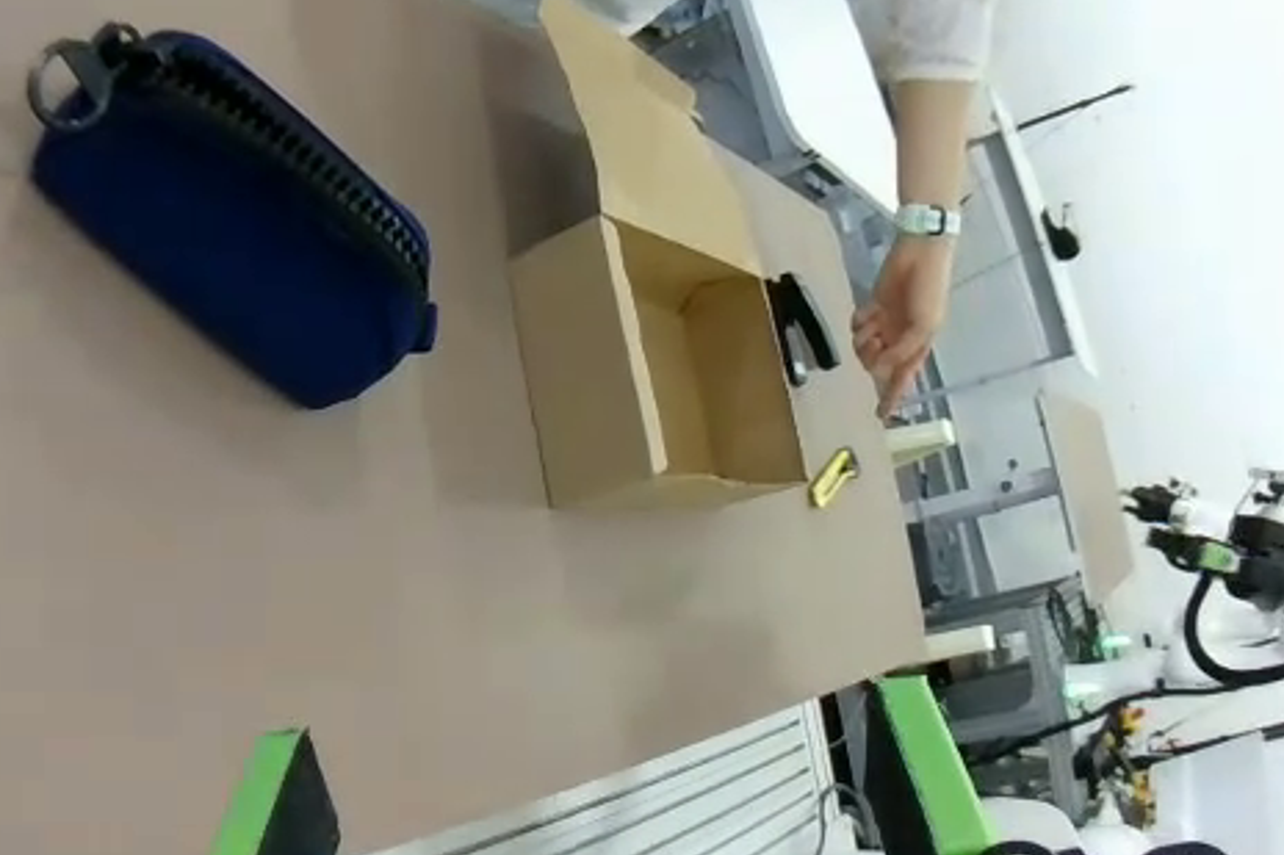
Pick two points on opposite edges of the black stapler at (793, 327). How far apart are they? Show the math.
True span ≈ 11.5 cm
Opposite edges: (772, 279), (814, 372)
Span in the image = √((814 − 772)² + (372 − 279)²) = 102 px
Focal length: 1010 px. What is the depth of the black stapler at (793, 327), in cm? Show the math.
Depth = focal length × true span / span in the image = 1010 × 11.5 / 102 = 113.9 cm
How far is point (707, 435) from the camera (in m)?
0.874
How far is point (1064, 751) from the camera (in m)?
2.294
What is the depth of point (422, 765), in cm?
52.3
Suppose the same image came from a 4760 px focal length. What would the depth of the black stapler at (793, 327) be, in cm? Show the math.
Depth = focal length × true span / span in the image = 4760 × 11.5 / 102 = 536.7 cm
